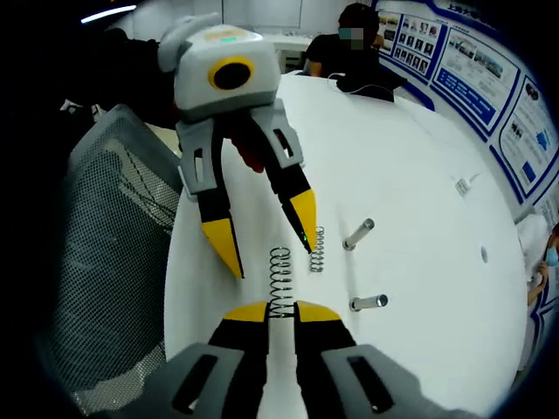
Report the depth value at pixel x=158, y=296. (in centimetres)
18.8
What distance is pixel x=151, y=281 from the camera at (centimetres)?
18.4
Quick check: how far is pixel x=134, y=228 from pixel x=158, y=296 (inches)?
3.7
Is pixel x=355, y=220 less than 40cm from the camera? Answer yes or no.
Yes
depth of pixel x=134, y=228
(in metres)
0.178
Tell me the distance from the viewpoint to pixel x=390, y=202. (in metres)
0.254
